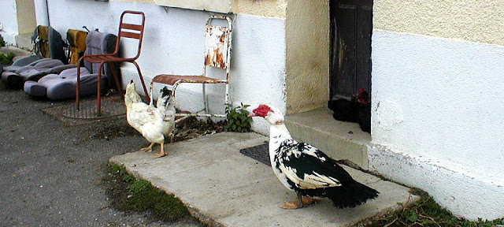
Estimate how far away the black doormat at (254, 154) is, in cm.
531.6
